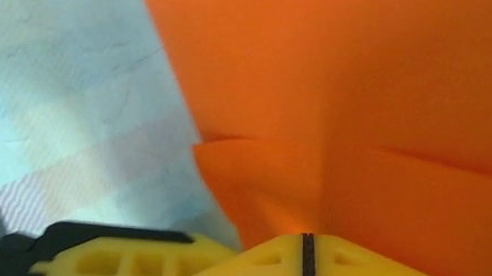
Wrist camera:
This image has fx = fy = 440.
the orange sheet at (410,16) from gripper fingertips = 5.6 centimetres
